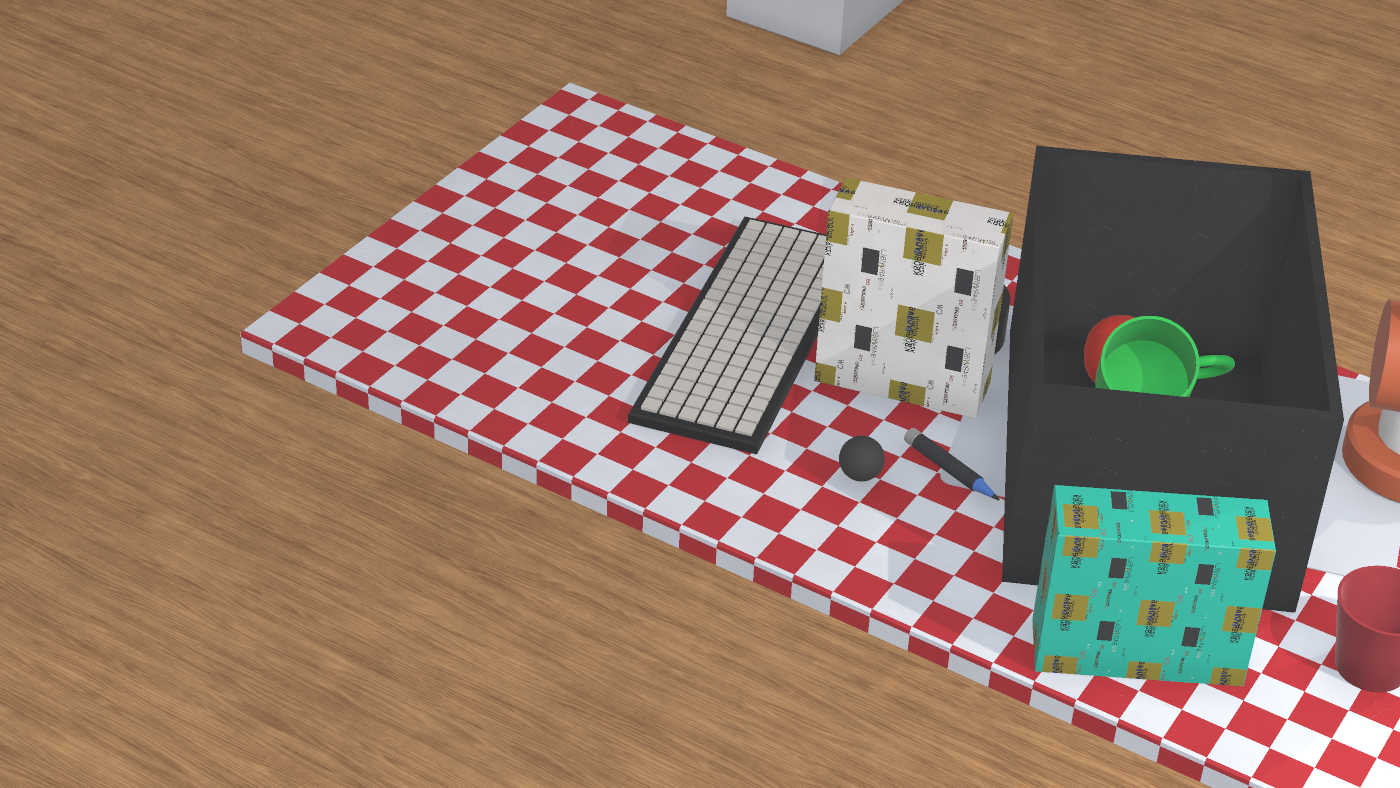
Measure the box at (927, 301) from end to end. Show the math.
True size ≈ 17.0 cm
Edge pixels: (823, 279), (998, 316)
Apparent size = √((998 - 823)² + (316 - 279)²) = 179 px
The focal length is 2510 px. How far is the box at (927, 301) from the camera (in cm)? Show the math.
Depth = focal length × true size / apparent size = 2510 × 17.0 / 179 = 238.4 cm
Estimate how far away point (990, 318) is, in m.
2.36
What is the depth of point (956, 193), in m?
3.88
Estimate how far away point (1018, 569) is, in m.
2.23
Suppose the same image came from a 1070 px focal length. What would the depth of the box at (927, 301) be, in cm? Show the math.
Depth = focal length × true size / apparent size = 1070 × 17.0 / 179 = 101.6 cm
